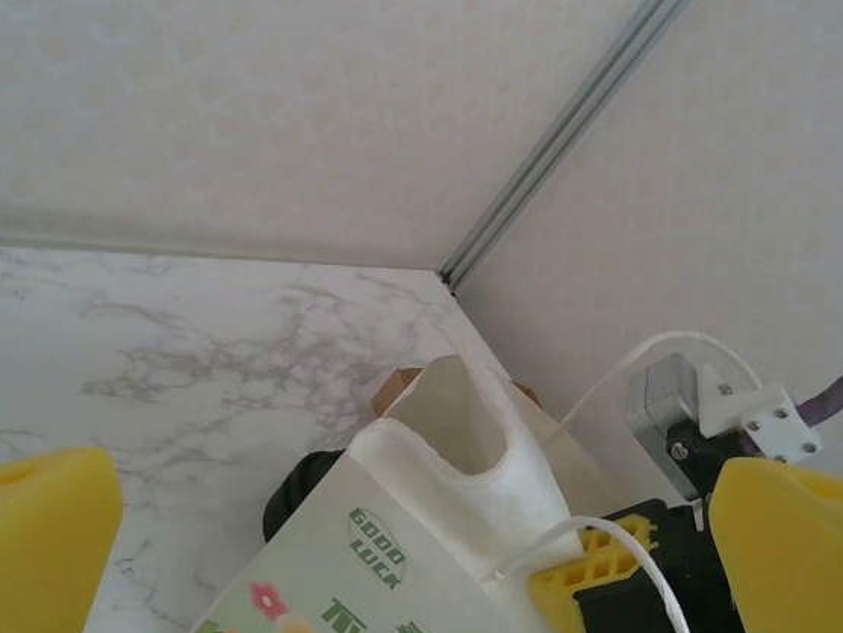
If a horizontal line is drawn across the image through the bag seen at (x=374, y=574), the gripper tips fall above it.
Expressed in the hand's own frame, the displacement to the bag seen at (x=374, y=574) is 1.8 cm left, 14.5 cm down and 8.6 cm forward.
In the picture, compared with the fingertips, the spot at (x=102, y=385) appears higher.
